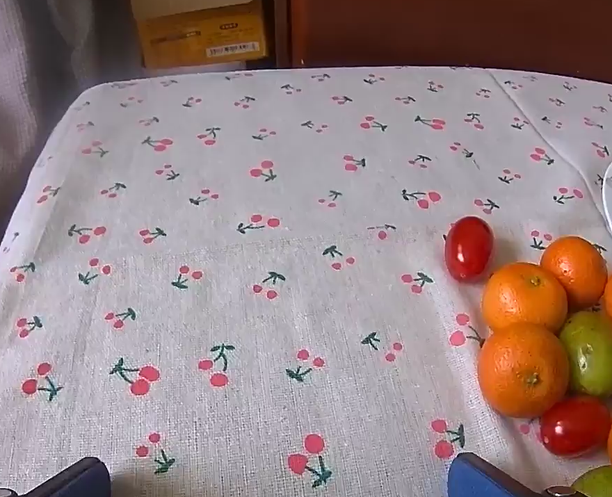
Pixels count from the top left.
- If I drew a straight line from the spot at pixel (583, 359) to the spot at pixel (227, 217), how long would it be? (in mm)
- 156 millimeters.
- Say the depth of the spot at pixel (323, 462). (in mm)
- 147 millimeters.
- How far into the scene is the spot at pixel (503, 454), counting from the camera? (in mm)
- 148 millimeters.
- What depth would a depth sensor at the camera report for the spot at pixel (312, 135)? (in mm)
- 280 millimeters.
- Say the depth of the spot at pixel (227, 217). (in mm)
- 229 millimeters.
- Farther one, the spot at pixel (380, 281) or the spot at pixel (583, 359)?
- The spot at pixel (380, 281).
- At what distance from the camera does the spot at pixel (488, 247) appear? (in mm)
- 200 millimeters.
